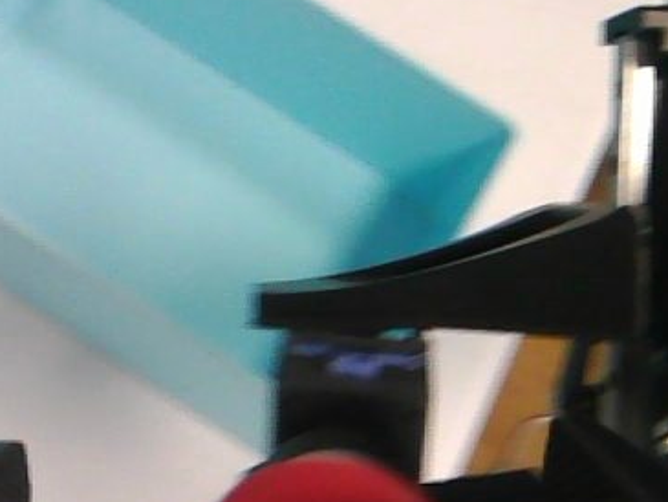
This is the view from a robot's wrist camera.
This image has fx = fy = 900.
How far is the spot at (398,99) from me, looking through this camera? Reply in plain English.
The distance between the lens and the spot at (398,99) is 56.8cm.
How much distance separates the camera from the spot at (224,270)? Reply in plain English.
The spot at (224,270) lies at roughly 54.9cm from the camera.
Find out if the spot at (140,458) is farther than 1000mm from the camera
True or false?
False
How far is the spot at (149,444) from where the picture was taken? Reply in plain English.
From the viewpoint of this photo, the spot at (149,444) is 49.1cm away.
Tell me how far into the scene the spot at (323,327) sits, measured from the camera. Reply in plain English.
The distance between the lens and the spot at (323,327) is 17.8cm.
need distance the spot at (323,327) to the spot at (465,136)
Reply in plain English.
Measured in 3D, the distance from the spot at (323,327) to the spot at (465,136) is 40.4cm.
